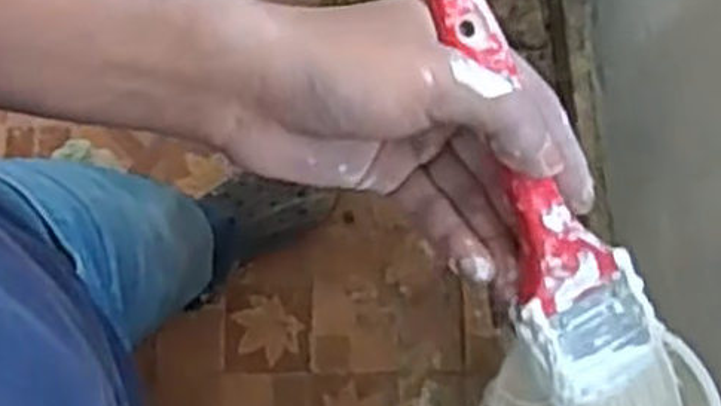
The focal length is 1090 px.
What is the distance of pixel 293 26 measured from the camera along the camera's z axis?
14.73 inches

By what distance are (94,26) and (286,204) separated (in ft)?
3.395

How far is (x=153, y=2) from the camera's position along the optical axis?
1.205ft

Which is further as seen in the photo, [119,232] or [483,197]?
[119,232]

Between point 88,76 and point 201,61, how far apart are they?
0.129 feet

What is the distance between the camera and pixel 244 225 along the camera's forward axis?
4.591 feet

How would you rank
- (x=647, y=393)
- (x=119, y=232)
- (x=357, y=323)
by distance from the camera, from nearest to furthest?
1. (x=647, y=393)
2. (x=119, y=232)
3. (x=357, y=323)

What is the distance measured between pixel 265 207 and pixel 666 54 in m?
0.528

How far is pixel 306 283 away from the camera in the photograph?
1488 millimetres

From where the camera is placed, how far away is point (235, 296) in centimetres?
149.6

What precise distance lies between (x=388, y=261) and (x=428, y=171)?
41.53 inches

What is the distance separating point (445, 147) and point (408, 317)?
41.33 inches

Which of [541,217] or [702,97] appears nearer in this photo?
[541,217]

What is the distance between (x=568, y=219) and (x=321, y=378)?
1.089m

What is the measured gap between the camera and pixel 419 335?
1.450m

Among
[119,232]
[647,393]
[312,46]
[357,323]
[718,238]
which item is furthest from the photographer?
[357,323]

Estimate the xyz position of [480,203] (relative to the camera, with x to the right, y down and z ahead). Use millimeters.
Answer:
(46, 0, 420)

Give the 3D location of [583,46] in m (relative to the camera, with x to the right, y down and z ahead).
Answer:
(0.334, -0.234, 1.627)

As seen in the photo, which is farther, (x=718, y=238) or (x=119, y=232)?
(x=718, y=238)

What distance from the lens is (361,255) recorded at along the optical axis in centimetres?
148.6

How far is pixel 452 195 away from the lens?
1.390 feet

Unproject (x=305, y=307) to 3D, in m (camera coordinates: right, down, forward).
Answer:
(-0.074, 0.139, 1.481)

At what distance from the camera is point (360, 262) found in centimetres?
148.3
